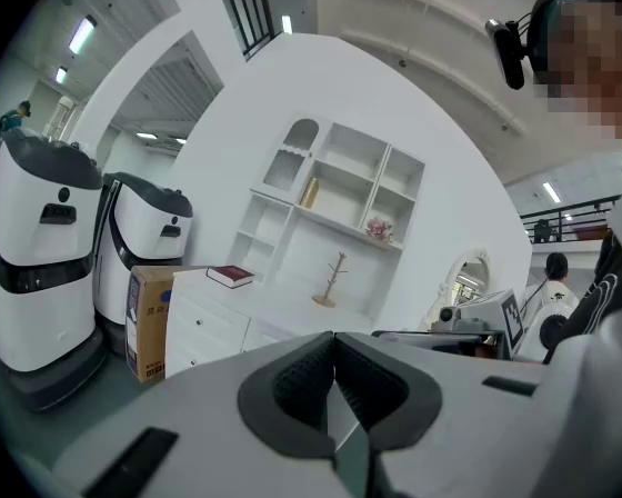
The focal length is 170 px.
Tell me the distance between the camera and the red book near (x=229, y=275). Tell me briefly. I'd say 31 in.
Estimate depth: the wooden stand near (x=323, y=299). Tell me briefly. Maybe 42 in.
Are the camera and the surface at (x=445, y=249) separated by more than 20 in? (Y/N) Y.
